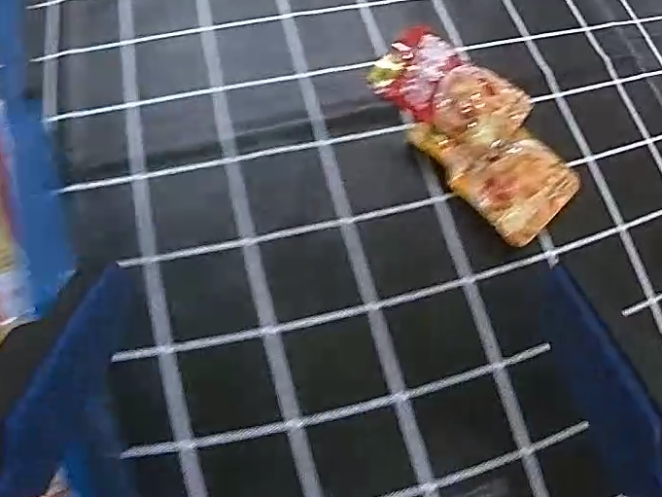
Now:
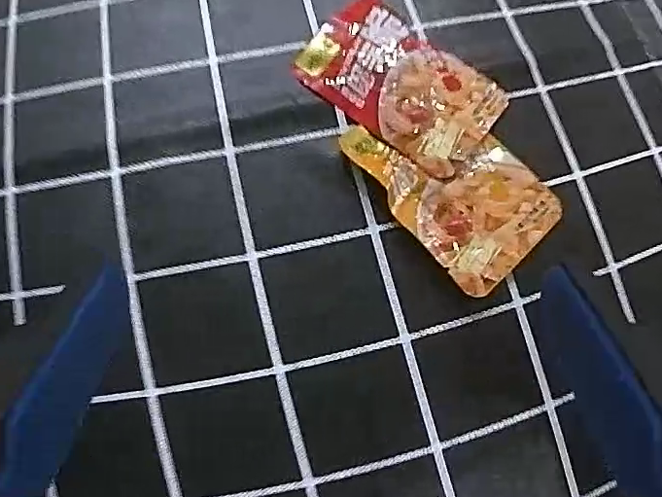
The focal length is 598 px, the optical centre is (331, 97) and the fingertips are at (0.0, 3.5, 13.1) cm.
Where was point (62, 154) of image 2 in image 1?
[178, 148]
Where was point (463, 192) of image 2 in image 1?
[504, 169]
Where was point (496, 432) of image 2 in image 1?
[545, 352]
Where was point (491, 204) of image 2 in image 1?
[526, 178]
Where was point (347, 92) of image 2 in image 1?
[410, 98]
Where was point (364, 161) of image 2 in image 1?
[428, 148]
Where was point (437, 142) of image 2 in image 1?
[482, 133]
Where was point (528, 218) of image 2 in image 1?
[554, 188]
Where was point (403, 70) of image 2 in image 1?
[453, 80]
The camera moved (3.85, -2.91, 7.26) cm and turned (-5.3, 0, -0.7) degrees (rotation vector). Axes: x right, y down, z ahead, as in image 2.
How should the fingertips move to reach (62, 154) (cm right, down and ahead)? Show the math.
Match in image 1: (178, 148)
Lens distortion: too large to triangulate
Depth by eye ≈ 24.6 cm
Right of the camera ≈ -11.9 cm
Down from the camera ≈ 2.5 cm
Offset = (right, down, depth) − fingertips = (-11.9, 2.5, 24.6) − (0.0, 3.5, 13.1) = (-11.9, -1.0, 11.5) cm
Between the fingers? no
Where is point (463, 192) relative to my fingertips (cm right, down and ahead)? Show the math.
Match in image 1: (504, 169)
Lens distortion: small
Corrected for the turn = (504, 169) rotated by (5.3, 0, 0.7) degrees = (502, 115)
Disparity in y = 115 − 192 = -77 px
Pixels from centre = 115 − 97 = 18 px
Depth = (focal length × move down − pixels from centre × move ahead) ÷ disparity = (598 × (-2.91) − 18 × 7.26) ÷ (-77) = (-1740.18 − 130.68) ÷ (-77) = -1870.86 ÷ (-77) = 24.3 cm
Right of the camera = (x − centre x) × depth ÷ focal length = (463 − 331) × 24.3 ÷ 598 = 5.4 cm
Down from the camera = (y − centre y) × depth ÷ focal length = (192 − 97) × 24.3 ÷ 598 = 3.9 cm
Offset = (right, down, depth) − fingertips = (5.4, 3.9, 24.3) − (0.0, 3.5, 13.1) = (5.4, 0.4, 11.2) cm
Between the fingers? no
